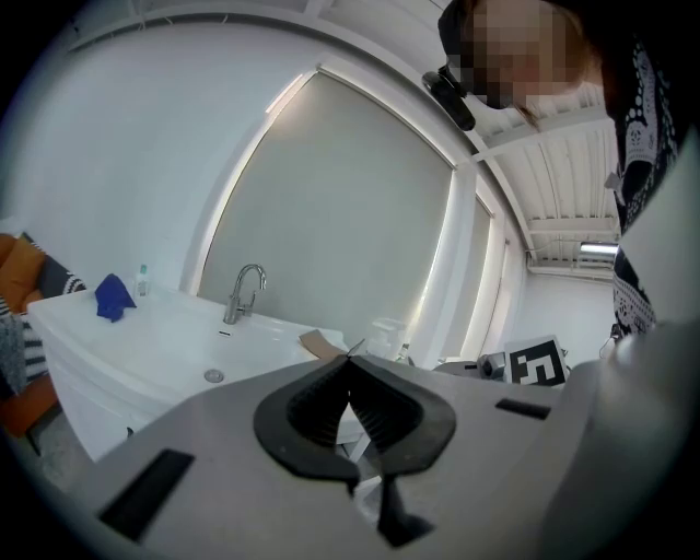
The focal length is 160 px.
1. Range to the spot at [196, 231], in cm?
From the lens, the spot at [196, 231] is about 54.1 cm away.
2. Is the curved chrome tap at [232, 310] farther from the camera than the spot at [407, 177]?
no
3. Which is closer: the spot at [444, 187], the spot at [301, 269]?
Looking at the spot at [444, 187] and the spot at [301, 269], what sits nearer the lens is the spot at [301, 269].
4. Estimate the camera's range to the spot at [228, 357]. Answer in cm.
The depth of the spot at [228, 357] is 48.0 cm.
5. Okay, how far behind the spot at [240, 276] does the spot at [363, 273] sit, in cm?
The range offset of the spot at [363, 273] beyond the spot at [240, 276] is 52.9 cm.
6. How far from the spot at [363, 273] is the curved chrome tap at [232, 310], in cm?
Between the curved chrome tap at [232, 310] and the spot at [363, 273], the distance is 77.6 cm.
